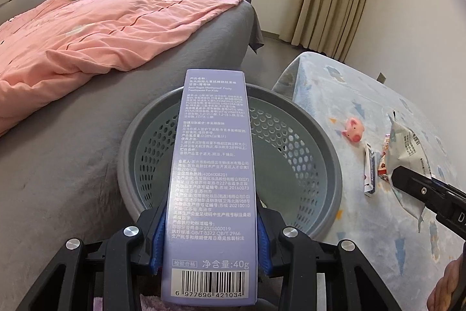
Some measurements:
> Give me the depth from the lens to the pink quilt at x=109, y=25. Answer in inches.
roughly 13 inches
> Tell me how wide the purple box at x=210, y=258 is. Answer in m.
roughly 0.04 metres
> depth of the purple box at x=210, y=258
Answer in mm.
roughly 80 millimetres
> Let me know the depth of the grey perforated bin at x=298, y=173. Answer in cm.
roughly 29 centimetres
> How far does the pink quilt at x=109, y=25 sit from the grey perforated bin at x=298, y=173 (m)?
roughly 0.48 metres
